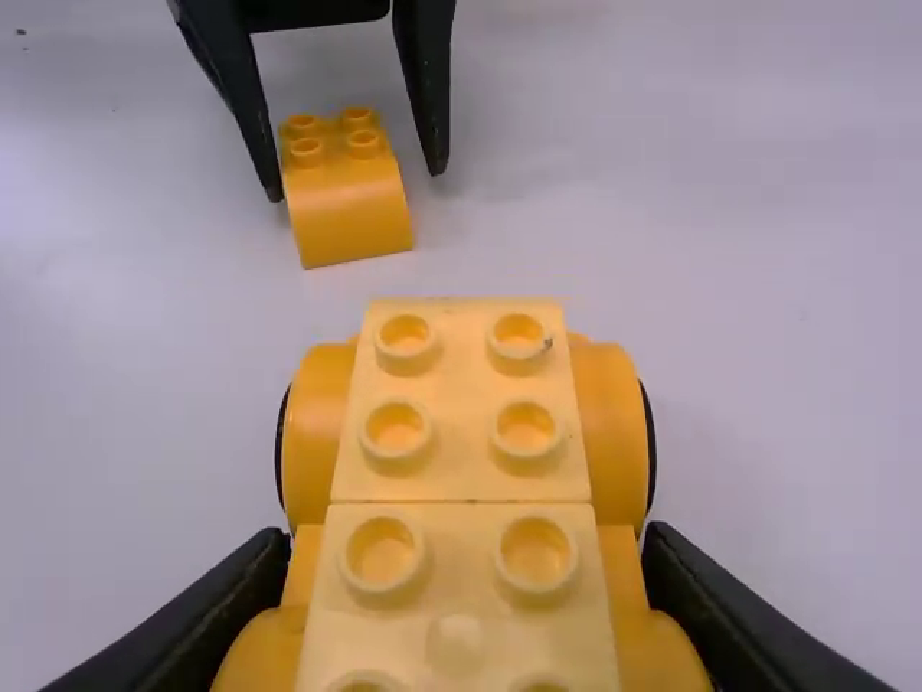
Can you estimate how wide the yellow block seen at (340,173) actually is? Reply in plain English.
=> The span of the yellow block seen at (340,173) from edge to edge is 3 cm.
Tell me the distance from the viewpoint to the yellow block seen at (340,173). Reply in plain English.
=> Relative to the camera, the yellow block seen at (340,173) sits at a depth of 15 cm.
